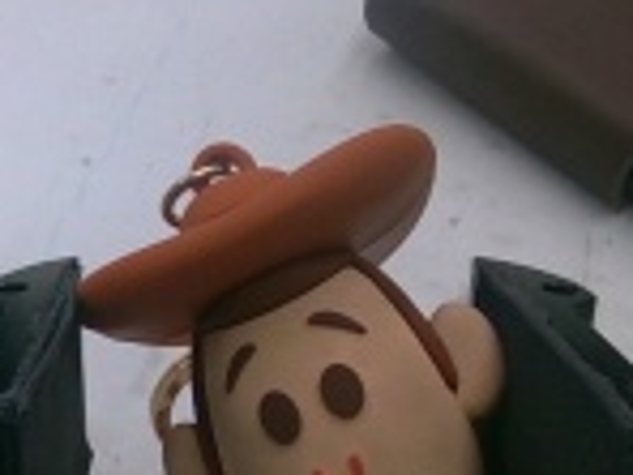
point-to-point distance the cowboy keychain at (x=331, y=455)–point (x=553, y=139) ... 0.190 m
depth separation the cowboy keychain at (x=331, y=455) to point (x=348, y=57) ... 0.224 m
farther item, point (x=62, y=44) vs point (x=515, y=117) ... point (x=62, y=44)
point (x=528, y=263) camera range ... 0.243 m
